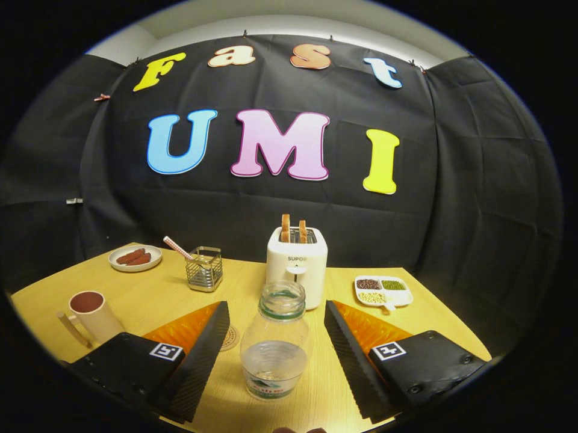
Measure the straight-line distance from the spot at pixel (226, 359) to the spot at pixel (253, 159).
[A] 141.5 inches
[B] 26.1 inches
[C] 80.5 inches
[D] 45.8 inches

B

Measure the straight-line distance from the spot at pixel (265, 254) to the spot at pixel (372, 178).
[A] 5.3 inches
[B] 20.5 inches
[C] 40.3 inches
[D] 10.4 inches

B

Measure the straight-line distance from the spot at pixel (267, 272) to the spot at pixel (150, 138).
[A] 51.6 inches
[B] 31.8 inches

B

